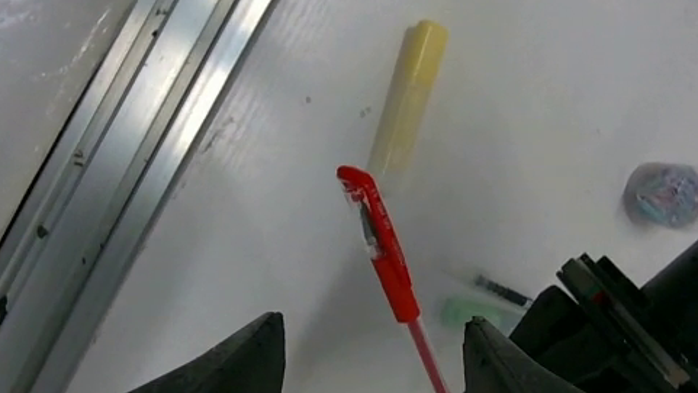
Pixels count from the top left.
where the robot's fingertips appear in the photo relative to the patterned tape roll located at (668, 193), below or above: below
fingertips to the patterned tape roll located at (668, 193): 16.2 inches
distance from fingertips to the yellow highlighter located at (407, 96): 10.4 inches
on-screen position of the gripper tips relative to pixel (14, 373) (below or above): above
